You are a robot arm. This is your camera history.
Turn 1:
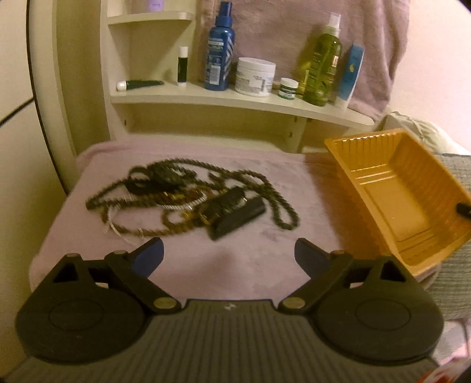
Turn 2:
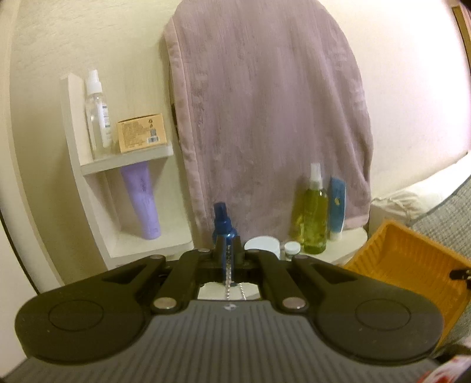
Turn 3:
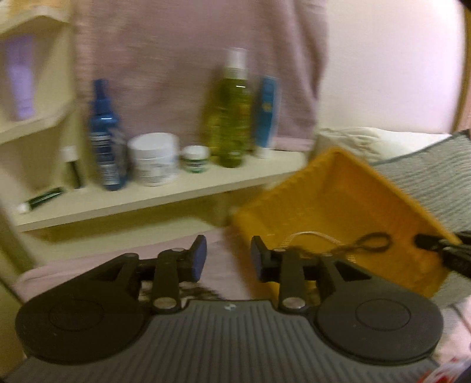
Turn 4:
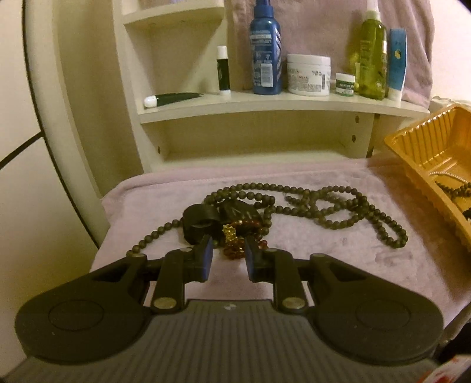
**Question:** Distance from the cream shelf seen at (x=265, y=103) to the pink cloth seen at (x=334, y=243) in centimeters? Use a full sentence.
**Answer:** The cream shelf seen at (x=265, y=103) lies at a distance from the pink cloth seen at (x=334, y=243) of about 16.7 centimeters.

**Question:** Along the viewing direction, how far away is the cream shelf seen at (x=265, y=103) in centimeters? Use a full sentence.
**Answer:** The photo places the cream shelf seen at (x=265, y=103) at a depth of 23.8 centimeters.

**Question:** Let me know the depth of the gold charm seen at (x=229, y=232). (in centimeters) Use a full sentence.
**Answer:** Judging by eye, the gold charm seen at (x=229, y=232) is 17.3 centimeters from the camera.

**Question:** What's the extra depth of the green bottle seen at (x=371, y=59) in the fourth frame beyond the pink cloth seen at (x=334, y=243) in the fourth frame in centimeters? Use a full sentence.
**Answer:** The range offset of the green bottle seen at (x=371, y=59) in the fourth frame beyond the pink cloth seen at (x=334, y=243) in the fourth frame is 6.0 centimeters.

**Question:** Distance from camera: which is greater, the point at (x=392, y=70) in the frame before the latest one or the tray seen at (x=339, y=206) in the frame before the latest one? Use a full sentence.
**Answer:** Out of the point at (x=392, y=70) in the frame before the latest one and the tray seen at (x=339, y=206) in the frame before the latest one, the one further from the camera is the point at (x=392, y=70) in the frame before the latest one.

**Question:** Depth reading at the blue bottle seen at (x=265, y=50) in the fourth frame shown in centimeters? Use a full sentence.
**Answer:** In camera coordinates, the blue bottle seen at (x=265, y=50) in the fourth frame shown has a depth of 22.8 centimeters.

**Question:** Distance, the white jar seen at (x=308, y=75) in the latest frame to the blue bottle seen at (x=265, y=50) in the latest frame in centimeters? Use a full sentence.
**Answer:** Between the white jar seen at (x=308, y=75) in the latest frame and the blue bottle seen at (x=265, y=50) in the latest frame, the distance is 6.2 centimeters.

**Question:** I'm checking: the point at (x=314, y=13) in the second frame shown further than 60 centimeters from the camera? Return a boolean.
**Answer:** false

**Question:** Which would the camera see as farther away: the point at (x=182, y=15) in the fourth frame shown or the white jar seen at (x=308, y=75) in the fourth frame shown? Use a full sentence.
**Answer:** Of the point at (x=182, y=15) in the fourth frame shown and the white jar seen at (x=308, y=75) in the fourth frame shown, the more distant from the viewpoint is the white jar seen at (x=308, y=75) in the fourth frame shown.

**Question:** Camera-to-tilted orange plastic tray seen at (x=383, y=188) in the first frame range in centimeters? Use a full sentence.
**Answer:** The range from the camera to the tilted orange plastic tray seen at (x=383, y=188) in the first frame is 31.0 centimeters.

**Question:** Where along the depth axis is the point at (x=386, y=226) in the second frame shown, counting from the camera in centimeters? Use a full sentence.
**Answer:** Judging by eye, the point at (x=386, y=226) in the second frame shown is 36.8 centimeters from the camera.

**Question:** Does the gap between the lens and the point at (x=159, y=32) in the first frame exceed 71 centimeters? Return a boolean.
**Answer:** false

